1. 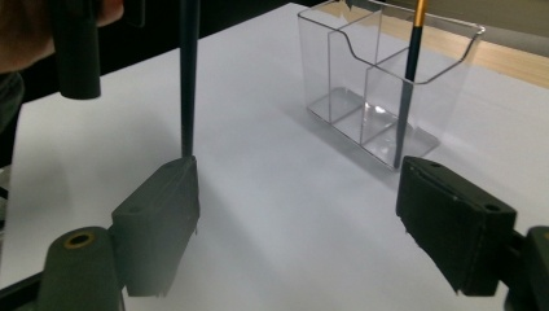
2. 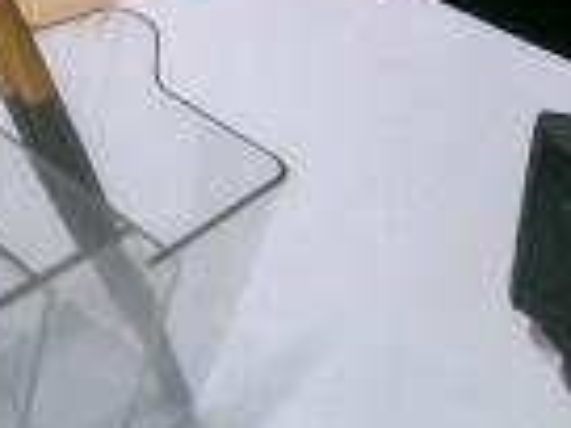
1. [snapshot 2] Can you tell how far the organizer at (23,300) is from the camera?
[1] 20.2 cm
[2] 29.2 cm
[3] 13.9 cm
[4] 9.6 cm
3
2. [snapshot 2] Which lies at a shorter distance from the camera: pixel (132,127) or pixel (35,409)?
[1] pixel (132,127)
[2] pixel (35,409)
2
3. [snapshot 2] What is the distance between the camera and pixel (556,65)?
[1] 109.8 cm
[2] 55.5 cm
2
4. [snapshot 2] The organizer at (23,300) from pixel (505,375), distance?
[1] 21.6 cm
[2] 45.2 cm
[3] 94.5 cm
1
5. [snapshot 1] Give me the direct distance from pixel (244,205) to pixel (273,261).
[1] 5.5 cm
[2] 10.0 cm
1
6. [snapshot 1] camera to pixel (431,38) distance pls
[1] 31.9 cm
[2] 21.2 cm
2
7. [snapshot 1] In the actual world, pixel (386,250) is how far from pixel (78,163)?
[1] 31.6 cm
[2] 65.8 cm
1
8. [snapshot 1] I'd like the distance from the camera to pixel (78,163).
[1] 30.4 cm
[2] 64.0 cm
1
